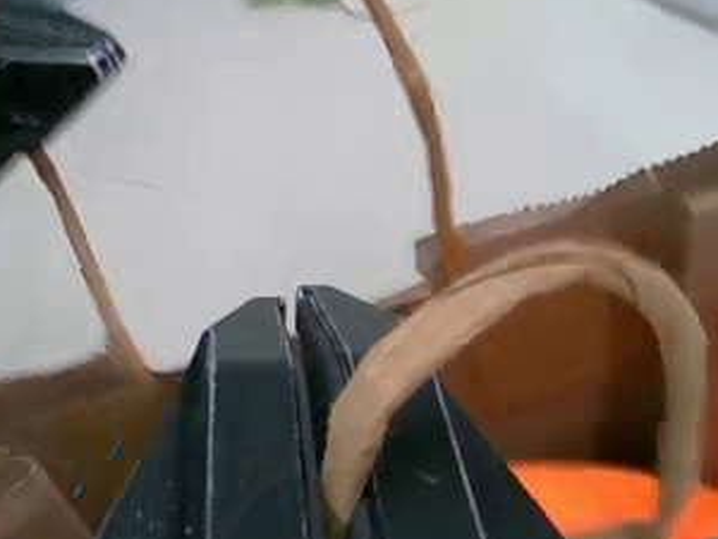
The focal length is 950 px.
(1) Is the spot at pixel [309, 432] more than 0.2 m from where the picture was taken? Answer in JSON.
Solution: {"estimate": false}
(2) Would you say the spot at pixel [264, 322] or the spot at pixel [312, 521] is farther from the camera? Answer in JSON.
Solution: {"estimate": "spot at pixel [264, 322]"}
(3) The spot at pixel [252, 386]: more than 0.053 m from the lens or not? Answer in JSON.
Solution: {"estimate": true}
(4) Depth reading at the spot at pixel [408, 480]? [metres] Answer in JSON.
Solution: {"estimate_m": 0.07}
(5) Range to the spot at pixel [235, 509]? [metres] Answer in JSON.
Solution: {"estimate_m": 0.06}
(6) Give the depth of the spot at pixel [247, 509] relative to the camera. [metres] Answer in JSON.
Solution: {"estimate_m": 0.06}
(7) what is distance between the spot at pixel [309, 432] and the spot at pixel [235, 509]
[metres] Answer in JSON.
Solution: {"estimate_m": 0.01}
